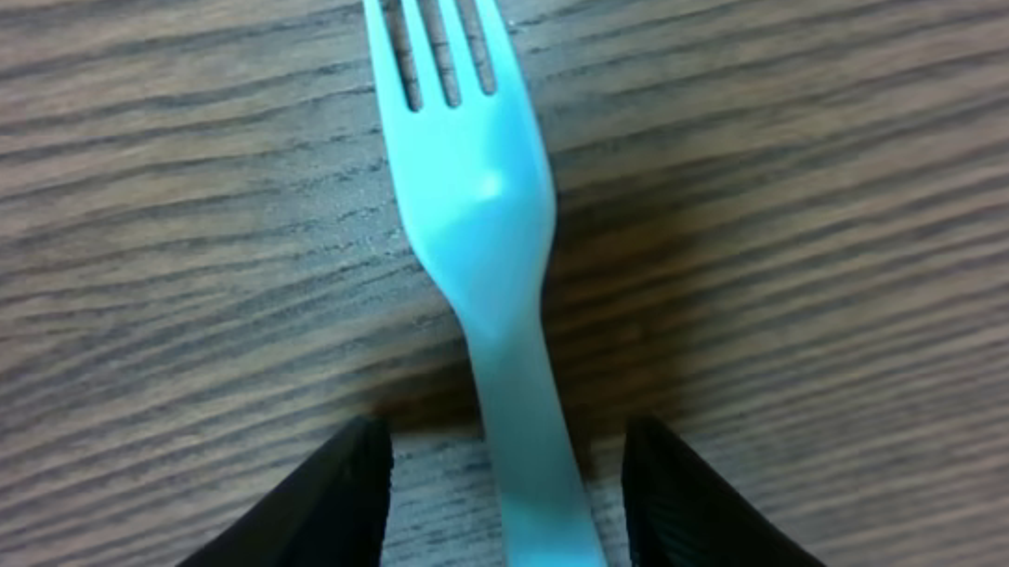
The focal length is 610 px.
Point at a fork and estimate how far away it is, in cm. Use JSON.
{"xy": [471, 170], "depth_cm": 9.7}
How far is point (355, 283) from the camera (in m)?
0.105
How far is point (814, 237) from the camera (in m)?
0.102
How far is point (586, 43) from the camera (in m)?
0.100
